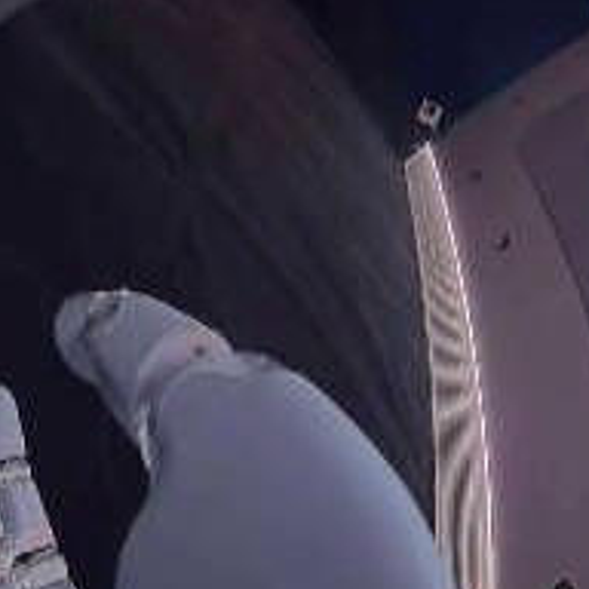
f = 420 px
- The surface at x=473, y=348 is how far from the camera?
- 6.6 feet.
- For this image, determine the depth of the surface at x=415, y=225.
- Estimated at 9.0 feet.
- Please determine whether the surface at x=473, y=243 is closer to the camera than the surface at x=409, y=121. True or false?
- True.
- If you stretched a string from the surface at x=473, y=348 straight to the surface at x=415, y=225, how long would it be?
- Estimated: 2.9 feet.
